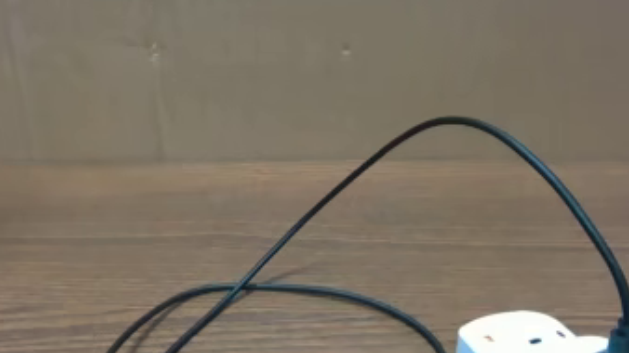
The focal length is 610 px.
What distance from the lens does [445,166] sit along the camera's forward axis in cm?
61.6

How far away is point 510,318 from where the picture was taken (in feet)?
1.180

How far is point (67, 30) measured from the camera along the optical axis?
0.591 metres

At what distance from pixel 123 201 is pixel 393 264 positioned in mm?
261

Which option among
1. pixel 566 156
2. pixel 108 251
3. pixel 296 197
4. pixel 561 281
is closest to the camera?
pixel 561 281

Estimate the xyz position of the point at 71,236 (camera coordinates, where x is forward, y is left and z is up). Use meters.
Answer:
(0.499, 0.207, -0.052)

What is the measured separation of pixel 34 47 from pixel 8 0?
0.050 m

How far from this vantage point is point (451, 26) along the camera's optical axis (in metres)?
0.584

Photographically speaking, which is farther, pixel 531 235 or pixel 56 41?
pixel 56 41

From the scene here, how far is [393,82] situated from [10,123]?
0.411m

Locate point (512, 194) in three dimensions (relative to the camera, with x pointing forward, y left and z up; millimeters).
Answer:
(559, -177, -16)

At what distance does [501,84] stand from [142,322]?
410 mm

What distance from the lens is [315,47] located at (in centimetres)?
59.5

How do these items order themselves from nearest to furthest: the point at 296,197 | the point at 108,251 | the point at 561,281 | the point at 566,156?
the point at 561,281
the point at 108,251
the point at 296,197
the point at 566,156

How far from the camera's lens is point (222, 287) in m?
0.429

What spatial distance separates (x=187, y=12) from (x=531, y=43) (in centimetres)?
33.0

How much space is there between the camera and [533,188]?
0.571 m

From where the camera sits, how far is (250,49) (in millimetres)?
596

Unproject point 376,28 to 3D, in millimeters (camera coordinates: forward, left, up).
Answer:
(586, -58, 141)

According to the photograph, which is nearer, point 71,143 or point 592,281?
point 592,281

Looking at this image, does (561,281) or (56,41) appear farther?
(56,41)

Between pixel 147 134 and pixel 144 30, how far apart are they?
0.110 m

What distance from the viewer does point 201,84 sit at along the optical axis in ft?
2.007
